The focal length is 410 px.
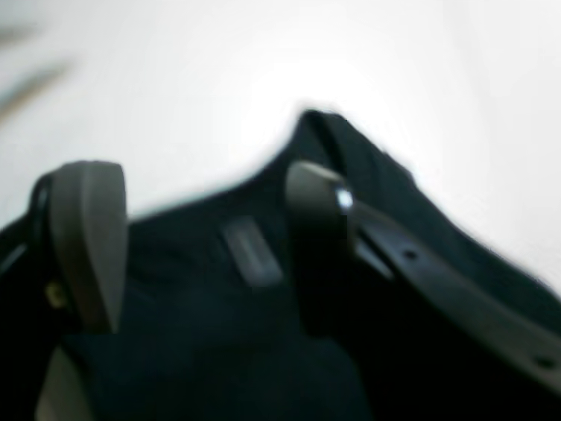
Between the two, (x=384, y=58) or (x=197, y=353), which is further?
(x=384, y=58)

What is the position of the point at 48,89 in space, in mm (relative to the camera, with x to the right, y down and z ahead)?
(-171, -90, 279)

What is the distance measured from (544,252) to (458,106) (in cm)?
11.7

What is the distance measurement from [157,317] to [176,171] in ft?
0.318

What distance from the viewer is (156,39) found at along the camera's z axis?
31.9 cm

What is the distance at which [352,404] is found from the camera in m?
0.213

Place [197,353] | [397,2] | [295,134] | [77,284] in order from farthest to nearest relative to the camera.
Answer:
[397,2] > [295,134] > [197,353] > [77,284]

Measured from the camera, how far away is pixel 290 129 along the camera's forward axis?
0.968 ft

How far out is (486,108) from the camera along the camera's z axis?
1.087 feet

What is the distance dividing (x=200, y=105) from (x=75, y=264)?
0.768 ft

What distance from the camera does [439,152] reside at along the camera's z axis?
305 millimetres

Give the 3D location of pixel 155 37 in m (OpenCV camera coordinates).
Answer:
(-0.101, -0.140, 0.320)

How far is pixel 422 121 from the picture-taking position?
0.317 metres

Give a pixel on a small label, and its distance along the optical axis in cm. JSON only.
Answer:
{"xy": [252, 250], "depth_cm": 24.3}

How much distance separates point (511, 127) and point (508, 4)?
0.466 feet

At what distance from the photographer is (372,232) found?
85mm

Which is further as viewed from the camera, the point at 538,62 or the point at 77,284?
the point at 538,62

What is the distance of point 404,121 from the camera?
0.313 metres
